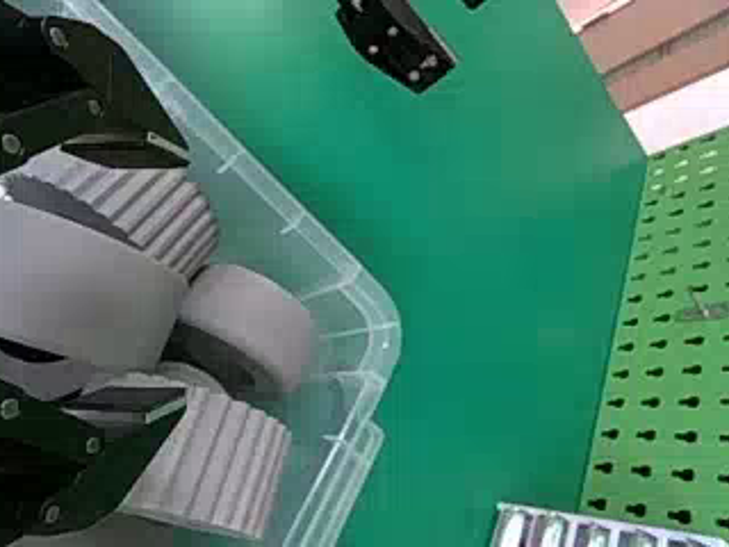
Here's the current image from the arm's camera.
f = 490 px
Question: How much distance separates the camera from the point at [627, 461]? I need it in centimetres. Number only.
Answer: 61.7

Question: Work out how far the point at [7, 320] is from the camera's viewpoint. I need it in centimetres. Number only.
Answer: 19.1

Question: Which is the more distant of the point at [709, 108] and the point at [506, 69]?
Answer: point at [709, 108]

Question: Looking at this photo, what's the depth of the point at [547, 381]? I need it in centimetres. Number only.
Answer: 63.7

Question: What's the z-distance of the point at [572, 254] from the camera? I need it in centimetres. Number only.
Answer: 74.0

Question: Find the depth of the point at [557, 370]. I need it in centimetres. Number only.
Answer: 65.4

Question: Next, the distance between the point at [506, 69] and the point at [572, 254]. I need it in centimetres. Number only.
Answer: 29.7

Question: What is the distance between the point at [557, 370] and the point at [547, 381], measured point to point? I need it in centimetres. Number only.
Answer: 2.9

